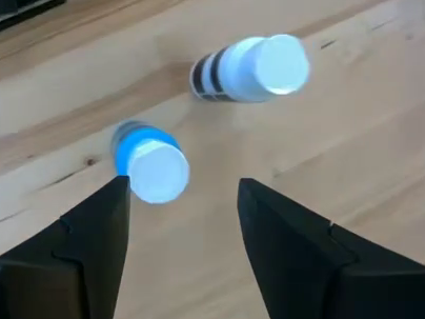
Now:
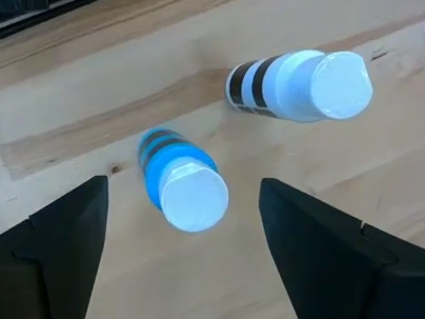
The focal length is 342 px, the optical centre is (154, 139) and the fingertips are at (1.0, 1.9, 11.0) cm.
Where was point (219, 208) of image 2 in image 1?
[180, 184]
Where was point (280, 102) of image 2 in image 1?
[233, 85]
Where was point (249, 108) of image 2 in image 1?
[211, 96]
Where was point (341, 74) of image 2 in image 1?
[280, 53]
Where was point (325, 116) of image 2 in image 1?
[271, 93]
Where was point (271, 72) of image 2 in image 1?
[225, 59]
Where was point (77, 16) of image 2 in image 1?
[46, 18]
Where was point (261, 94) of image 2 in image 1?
[217, 80]
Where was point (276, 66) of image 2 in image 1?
[228, 54]
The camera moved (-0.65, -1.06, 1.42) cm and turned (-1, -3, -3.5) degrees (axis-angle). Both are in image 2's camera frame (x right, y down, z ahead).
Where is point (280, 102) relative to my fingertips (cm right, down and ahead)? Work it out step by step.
In image 1: (233, 85)
Lens distortion: small
Without the rotation = (233, 85) rotated by (1, 3, 3.5) degrees = (256, 84)
Parallax in x = 256 - 280 = -24 px
Pixels from centre = 256 - 154 = 102 px
Depth = (focal length * move right - pixels from centre * move ahead) / parallax = (342 * (-0.65) - 102 * 1.42) / (-24) = (-222.3 - 144.84) / (-24) = -367.14 / (-24) = 15.3 cm
Right of the camera = (x - centre x) * depth / focal length = (280 - 154) * 15.3 / 342 = 5.6 cm
Down from the camera = (y - centre y) * depth / focal length = (102 - 139) * 15.3 / 342 = -1.7 cm
From the fingertips = (right, down, depth) - fingertips = (5.6, -1.7, 15.3) - (1.0, 1.9, 11.0) = (4.6, -3.6, 4.3) cm
Between the fingers? no
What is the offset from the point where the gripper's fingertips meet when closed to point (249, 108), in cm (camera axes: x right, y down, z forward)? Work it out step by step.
In image 1: (211, 96)
Lens distortion: small
Without the rotation = (211, 96) rotated by (1, 3, 3.5) degrees = (232, 94)
Parallax in x = 232 - 249 = -17 px
Pixels from centre = 232 - 154 = 78 px
Depth = (focal length * move right - pixels from centre * move ahead) / parallax = (342 * (-0.65) - 78 * 1.42) / (-17) = (-222.3 - 110.76) / (-17) = -333.06 / (-17) = 19.6 cm
Right of the camera = (x - centre x) * depth / focal length = (249 - 154) * 19.6 / 342 = 5.4 cm
Down from the camera = (y - centre y) * depth / focal length = (108 - 139) * 19.6 / 342 = -1.8 cm
From the fingertips = (right, down, depth) - fingertips = (5.4, -1.8, 19.6) - (1.0, 1.9, 11.0) = (4.4, -3.7, 8.6) cm
Between the fingers? no
